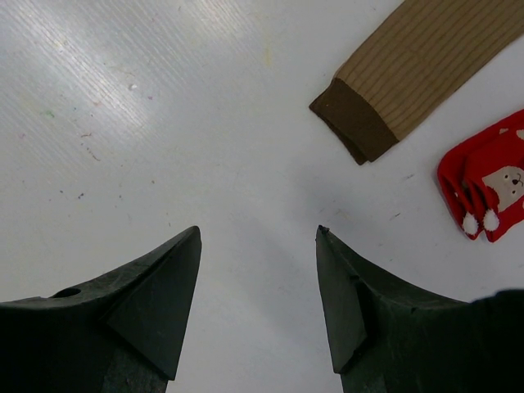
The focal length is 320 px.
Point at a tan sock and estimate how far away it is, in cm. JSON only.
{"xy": [417, 70], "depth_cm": 23.9}
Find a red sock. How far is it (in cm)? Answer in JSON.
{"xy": [487, 184], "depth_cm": 26.6}
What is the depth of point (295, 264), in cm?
29.4
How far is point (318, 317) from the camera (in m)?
0.31
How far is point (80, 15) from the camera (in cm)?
23.0
